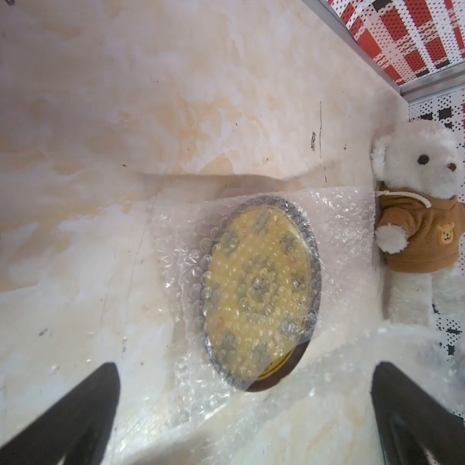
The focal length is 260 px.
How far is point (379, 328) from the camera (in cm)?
41.8
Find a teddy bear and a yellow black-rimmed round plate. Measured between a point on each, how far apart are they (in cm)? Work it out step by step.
Teddy bear: at (417, 163), depth ≈ 38.3 cm
Yellow black-rimmed round plate: at (260, 294), depth ≈ 23.9 cm
Gap in the image plane ≈ 28.1 cm
Depth gap = 38.3 − 23.9 = 14.4 cm
Total distance = √(gap in the image plane² + depth gap²) = √(28.1² + 14.4²) = 31.6 cm
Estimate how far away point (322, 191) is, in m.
0.318
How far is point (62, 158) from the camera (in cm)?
14.1
